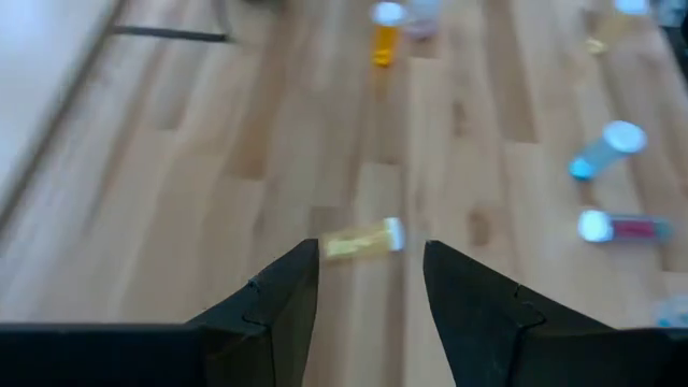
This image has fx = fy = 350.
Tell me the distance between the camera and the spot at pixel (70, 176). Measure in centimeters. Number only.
31.4

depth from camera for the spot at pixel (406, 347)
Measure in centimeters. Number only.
26.8

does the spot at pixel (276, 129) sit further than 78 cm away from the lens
no

